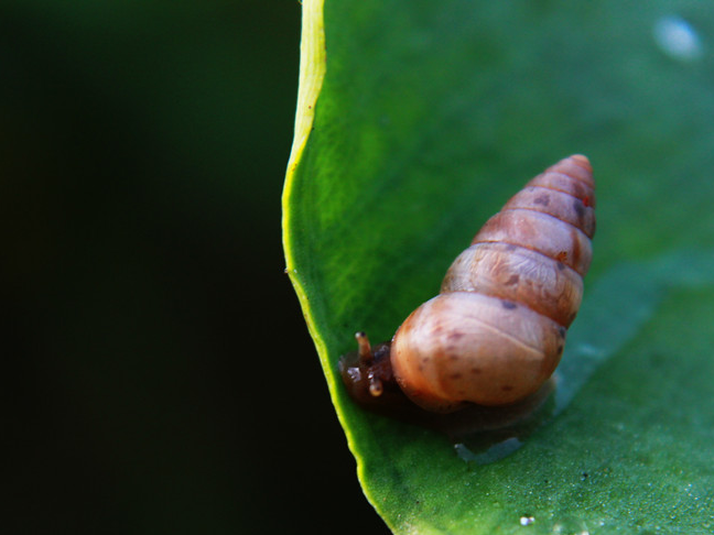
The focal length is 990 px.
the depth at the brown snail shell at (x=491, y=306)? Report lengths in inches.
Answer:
~2.0 inches
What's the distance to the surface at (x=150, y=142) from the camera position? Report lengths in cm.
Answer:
~6.4 centimetres
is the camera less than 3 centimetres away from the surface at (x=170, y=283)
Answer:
no
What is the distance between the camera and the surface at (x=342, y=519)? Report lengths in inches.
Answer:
~2.3 inches
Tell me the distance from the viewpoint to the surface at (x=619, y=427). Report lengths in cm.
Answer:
~5.2 centimetres
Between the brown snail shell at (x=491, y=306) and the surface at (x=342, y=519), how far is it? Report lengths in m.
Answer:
~0.016 metres
